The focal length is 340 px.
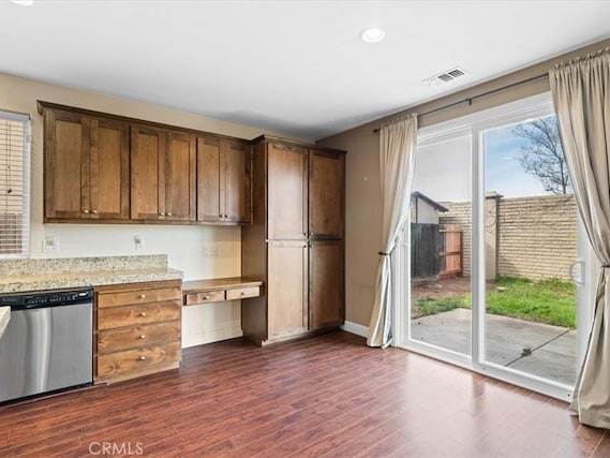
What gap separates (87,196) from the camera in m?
3.15

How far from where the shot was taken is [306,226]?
417 centimetres

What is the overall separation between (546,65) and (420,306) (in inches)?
99.0

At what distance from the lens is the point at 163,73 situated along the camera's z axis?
3000mm

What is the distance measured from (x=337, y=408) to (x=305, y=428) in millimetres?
342

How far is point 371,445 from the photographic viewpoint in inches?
82.7

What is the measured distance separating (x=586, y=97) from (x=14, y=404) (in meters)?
4.77

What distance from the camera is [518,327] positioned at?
2950 millimetres

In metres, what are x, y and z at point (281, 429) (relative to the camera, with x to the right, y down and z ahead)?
(-0.15, 1.34, 2.30)

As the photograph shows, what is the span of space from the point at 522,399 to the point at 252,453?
2.08 m

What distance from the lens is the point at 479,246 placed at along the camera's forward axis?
10.3 ft

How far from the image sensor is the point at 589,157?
2.34m

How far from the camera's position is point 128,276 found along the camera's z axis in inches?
121

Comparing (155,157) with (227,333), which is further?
(227,333)

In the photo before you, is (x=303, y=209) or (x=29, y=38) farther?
(x=303, y=209)

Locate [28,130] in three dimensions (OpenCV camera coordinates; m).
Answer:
(-2.46, -0.88, 3.17)

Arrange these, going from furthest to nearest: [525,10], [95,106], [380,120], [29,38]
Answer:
[380,120], [95,106], [29,38], [525,10]

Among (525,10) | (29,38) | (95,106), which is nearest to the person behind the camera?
(525,10)

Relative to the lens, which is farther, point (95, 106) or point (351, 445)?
point (95, 106)

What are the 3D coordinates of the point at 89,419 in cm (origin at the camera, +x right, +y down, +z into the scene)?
(-149, 133, 245)

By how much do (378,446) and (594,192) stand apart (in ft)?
7.35

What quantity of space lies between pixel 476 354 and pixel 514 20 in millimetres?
2709

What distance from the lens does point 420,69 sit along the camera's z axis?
9.35ft
